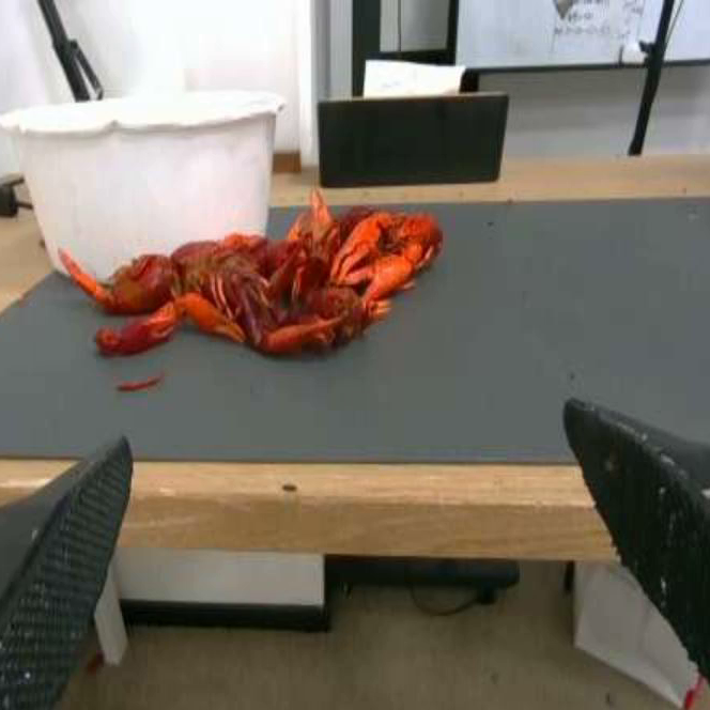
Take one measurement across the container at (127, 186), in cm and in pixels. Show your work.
Real size: about 18.4 cm
Edge pixels: (30, 196), (270, 172)
Apparent size = sqrt((270 - 30)^2 + (196 - 172)^2) = 241 px
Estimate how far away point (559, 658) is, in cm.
107.0
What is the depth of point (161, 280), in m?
0.348
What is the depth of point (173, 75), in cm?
78.7
